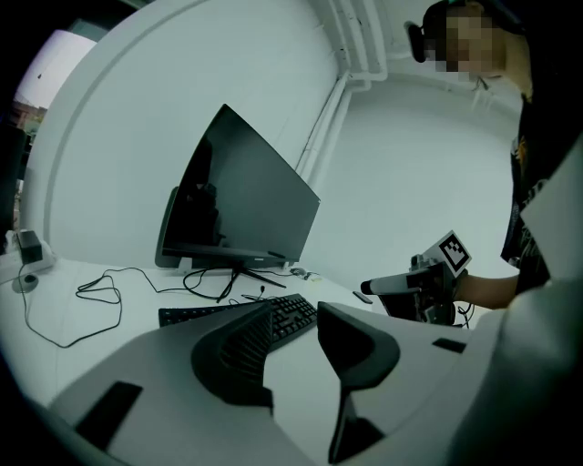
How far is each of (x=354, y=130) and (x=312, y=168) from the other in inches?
25.86

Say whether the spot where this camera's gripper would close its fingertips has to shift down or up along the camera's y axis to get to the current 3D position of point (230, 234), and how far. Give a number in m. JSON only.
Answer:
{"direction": "up", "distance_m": 0.053}

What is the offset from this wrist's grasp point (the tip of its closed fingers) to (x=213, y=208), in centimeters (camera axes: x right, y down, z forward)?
(-20.1, -11.5, 19.2)

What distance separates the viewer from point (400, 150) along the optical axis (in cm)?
90.2

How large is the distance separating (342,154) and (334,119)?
0.352 metres

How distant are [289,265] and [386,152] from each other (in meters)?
1.236

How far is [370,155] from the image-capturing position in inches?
40.11

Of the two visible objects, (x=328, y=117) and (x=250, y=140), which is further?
(x=328, y=117)

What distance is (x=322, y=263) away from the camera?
1.113 m

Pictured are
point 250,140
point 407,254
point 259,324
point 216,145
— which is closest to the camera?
point 259,324

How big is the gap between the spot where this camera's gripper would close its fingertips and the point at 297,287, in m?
0.590

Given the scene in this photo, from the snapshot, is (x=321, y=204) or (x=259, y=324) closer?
(x=259, y=324)

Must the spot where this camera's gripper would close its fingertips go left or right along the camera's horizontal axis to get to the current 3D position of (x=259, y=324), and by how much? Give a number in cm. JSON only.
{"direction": "left", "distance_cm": 3.0}

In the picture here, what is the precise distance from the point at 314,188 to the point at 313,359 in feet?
3.307

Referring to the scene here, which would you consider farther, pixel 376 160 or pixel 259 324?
pixel 376 160

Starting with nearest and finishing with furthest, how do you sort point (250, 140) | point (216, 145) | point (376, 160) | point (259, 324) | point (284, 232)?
1. point (259, 324)
2. point (216, 145)
3. point (250, 140)
4. point (284, 232)
5. point (376, 160)

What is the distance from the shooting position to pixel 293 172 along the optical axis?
0.497 metres

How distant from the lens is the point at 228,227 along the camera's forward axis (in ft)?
1.153

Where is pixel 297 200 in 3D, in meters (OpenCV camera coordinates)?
(0.015, -0.143, 0.575)

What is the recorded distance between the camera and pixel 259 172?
1.230 feet

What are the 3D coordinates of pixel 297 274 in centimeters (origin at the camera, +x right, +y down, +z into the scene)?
(2.2, 25.4, 85.0)

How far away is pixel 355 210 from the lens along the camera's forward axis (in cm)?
104.1

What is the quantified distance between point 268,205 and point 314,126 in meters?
0.873

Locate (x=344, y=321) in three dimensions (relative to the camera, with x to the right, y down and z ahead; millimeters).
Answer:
(27, 46, 63)

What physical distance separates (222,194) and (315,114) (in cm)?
103.3

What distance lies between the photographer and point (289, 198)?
20.67 inches

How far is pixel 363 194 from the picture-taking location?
3.358 ft
